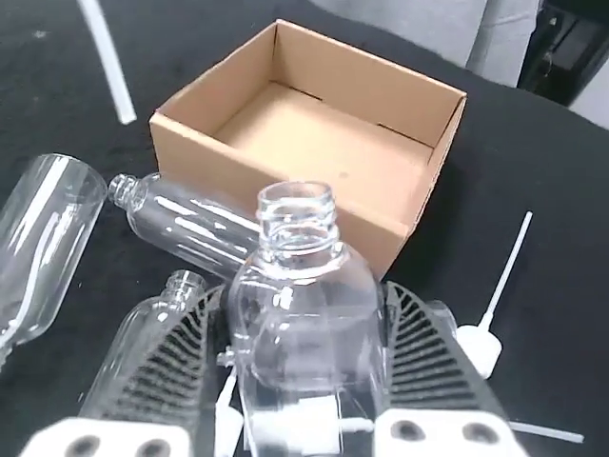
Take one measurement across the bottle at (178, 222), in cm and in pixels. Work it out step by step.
Real span ≈ 3.8 cm
Edges: (165, 250), (194, 192)
Apparent span = √((194 - 165)² + (250 - 192)²) = 65 px
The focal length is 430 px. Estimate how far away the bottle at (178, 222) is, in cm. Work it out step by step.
Depth = focal length · real span / apparent span = 430 · 3.8 / 65 = 25.1 cm
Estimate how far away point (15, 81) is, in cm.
31.9
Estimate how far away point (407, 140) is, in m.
0.331
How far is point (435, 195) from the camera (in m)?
0.300
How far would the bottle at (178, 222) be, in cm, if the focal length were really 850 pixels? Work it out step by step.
Depth = focal length · real span / apparent span = 850 · 3.8 / 65 = 49.7 cm
